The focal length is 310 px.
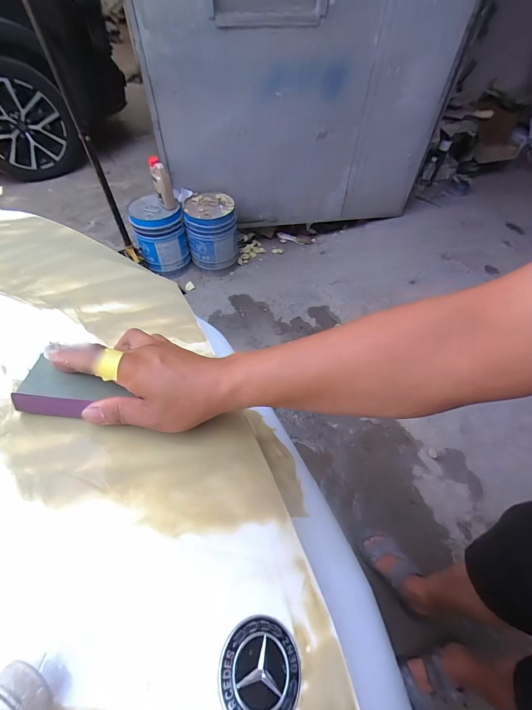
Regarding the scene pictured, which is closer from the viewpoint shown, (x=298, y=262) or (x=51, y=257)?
(x=51, y=257)

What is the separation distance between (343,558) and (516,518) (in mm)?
355

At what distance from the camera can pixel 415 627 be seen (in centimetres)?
84.8

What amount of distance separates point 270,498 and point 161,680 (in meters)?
0.134

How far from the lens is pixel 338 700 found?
0.206m

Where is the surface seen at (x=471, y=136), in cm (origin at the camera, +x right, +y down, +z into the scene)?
(134.8, -142.8, 202.7)

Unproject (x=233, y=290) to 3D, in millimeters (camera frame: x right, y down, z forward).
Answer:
(-177, -350, 1670)

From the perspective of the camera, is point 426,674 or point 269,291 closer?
point 426,674

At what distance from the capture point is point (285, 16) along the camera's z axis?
3.395ft

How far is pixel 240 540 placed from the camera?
0.250 metres

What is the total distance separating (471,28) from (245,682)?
2.008m

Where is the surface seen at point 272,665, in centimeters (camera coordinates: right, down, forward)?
(0.4, 20.4, 20.3)

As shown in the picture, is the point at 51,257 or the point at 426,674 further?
the point at 426,674

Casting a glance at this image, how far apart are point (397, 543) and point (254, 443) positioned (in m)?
0.910

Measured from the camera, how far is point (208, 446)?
0.295 m

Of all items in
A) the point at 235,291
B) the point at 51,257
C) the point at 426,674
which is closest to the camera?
the point at 51,257

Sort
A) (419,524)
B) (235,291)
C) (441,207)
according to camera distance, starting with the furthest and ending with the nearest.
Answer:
(441,207)
(235,291)
(419,524)

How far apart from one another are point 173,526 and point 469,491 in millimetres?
1189

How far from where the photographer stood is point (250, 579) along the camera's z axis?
235 mm

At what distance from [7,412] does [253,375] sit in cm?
21.7

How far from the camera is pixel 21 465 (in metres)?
0.243

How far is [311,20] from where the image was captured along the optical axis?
1.091 metres

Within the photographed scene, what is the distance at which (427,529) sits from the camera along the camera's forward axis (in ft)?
3.309
